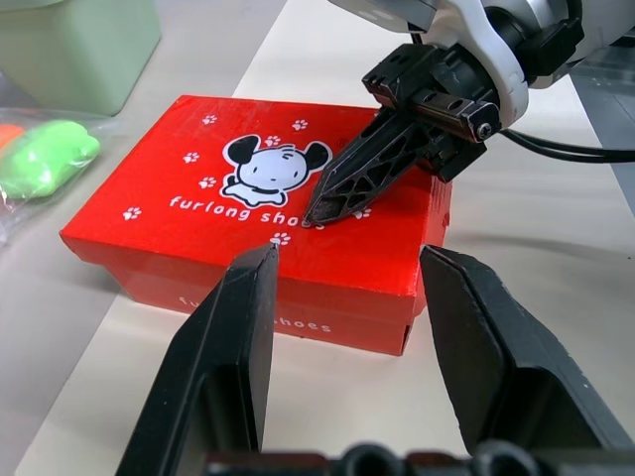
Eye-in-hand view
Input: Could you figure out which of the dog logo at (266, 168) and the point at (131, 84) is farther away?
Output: The point at (131, 84).
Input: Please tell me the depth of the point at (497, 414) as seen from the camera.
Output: 6.6 centimetres.
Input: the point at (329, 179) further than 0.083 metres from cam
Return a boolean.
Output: True
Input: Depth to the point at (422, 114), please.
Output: 17.3 centimetres.
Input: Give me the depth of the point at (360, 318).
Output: 20.7 centimetres.
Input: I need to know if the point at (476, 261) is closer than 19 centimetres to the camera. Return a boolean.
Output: True
